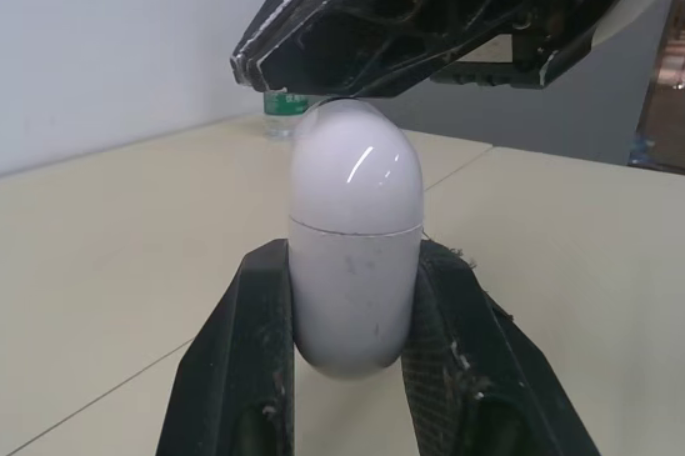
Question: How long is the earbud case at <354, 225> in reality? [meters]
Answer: I make the earbud case at <354, 225> about 0.044 m.

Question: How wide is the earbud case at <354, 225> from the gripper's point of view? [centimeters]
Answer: roughly 2.0 cm

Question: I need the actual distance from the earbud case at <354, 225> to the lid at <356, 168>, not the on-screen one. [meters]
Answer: About 0.008 m, straight-line.

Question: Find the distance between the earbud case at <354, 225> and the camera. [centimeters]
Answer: Close to 6.9 cm.

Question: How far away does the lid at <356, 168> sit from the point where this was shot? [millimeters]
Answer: Close to 70 mm.

